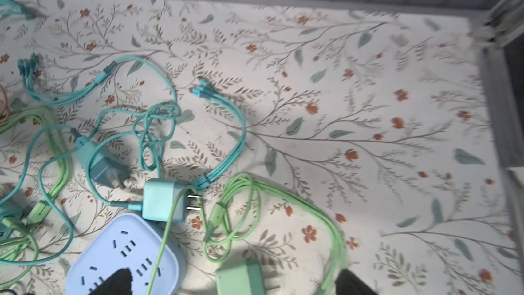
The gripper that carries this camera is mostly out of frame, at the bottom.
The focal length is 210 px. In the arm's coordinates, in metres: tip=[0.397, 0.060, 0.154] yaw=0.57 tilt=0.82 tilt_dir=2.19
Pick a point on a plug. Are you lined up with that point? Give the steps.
Plug: at (239, 279)
Spot straight below the gripper: (239, 258)
Error right in the image ~ 0.000 m
Error up in the image ~ -0.015 m
Image right, in the arm's axes = (cos(yaw), sin(yaw)) = (cos(0.57), sin(0.57)) = (0.842, 0.540)
Image up, in the arm's axes = (-sin(yaw), cos(yaw)) = (-0.540, 0.842)
Move = error right * image right + error up * image up = 0.000 * (0.842, 0.540) + (-0.015) * (-0.540, 0.842) = (0.008, -0.013) m
Goal = tip + move = (0.397, 0.060) + (0.008, -0.013) = (0.405, 0.047) m
Length of the move = sqrt(0.008**2 + (-0.013)**2) = 0.015 m
Lined up (within 0.02 m)? 0.015 < 0.02, so yes
